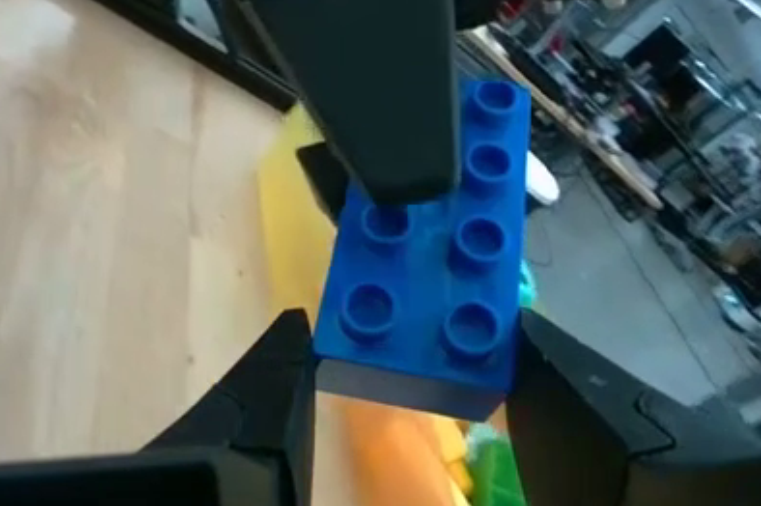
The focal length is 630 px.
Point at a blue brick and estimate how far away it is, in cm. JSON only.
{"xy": [416, 327], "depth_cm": 9.9}
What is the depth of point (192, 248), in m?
0.384
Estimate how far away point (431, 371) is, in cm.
9.6
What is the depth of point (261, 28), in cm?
9.0
